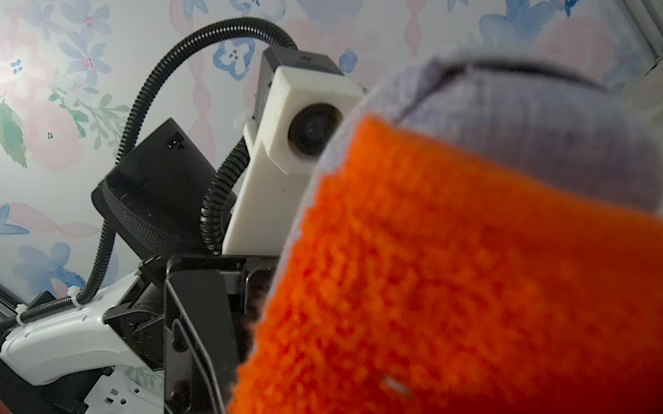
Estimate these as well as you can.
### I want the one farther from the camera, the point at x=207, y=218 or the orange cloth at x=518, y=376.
The point at x=207, y=218, it's more distant.

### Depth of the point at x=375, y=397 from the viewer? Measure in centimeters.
The camera is 6 cm from the point at x=375, y=397.

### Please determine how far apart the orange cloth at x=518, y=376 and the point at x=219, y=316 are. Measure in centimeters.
It's about 11 cm.

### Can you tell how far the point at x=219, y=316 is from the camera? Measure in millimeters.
About 145 mm from the camera.

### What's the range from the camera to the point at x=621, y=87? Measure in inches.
The camera is 29 in from the point at x=621, y=87.

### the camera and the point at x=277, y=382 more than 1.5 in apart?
yes

